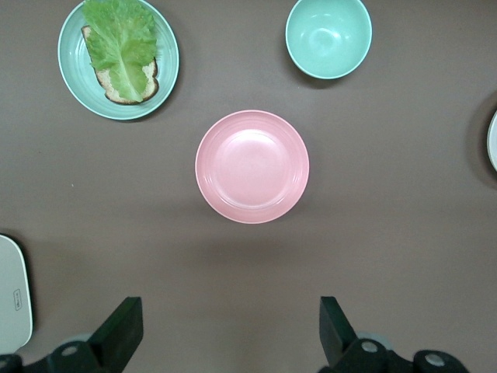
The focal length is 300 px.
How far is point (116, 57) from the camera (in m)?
0.48
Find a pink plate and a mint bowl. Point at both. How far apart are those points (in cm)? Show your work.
Pink plate: at (252, 159), depth ≈ 53.5 cm
Mint bowl: at (328, 33), depth ≈ 49.6 cm
Offset across the image ≈ 24.2 cm
Depth offset = 53.5 − 49.6 = 3.9 cm
Straight-line distance = √(offset across the image² + depth offset²) = √(24.2² + 3.9²) = 24.5 cm
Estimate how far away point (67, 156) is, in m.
0.54
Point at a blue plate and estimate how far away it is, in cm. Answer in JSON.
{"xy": [78, 73], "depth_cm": 50.5}
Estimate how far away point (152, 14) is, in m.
0.48
